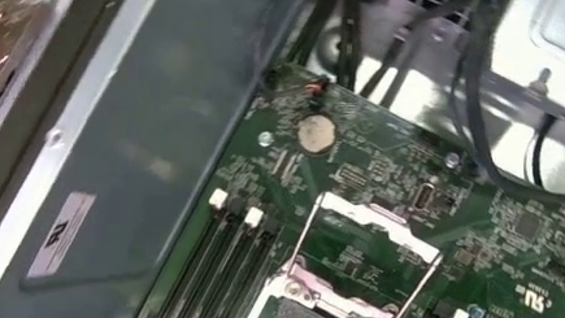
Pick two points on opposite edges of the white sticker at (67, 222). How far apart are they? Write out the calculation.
Physical size ≈ 3.1 cm
Edges: (39, 276), (83, 193)
Size in the image = √((83 − 39)² + (276 − 193)²) = 94 px
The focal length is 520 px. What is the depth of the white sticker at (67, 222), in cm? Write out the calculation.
Depth = focal length × physical size ÷ size in the image = 520 × 3.1 ÷ 94 = 17.1 cm
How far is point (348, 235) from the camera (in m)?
0.276
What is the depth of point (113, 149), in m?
0.169
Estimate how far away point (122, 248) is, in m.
0.220
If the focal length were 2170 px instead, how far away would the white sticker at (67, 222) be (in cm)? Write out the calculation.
Depth = focal length × physical size ÷ size in the image = 2170 × 3.1 ÷ 94 = 71.6 cm
